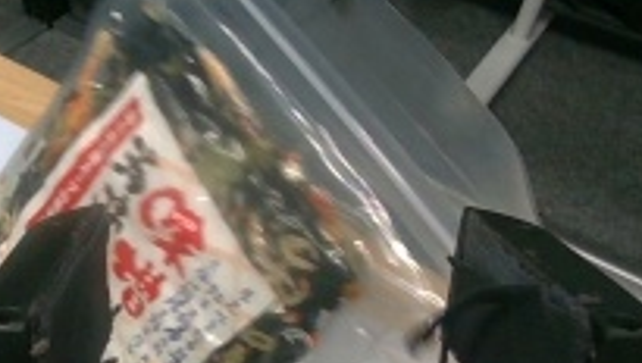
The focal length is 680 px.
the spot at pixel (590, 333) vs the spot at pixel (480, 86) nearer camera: spot at pixel (590, 333)
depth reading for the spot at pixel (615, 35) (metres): 1.75
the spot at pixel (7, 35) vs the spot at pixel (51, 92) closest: spot at pixel (51, 92)
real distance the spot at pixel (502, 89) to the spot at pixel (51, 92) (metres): 1.21
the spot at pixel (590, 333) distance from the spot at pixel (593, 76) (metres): 1.67
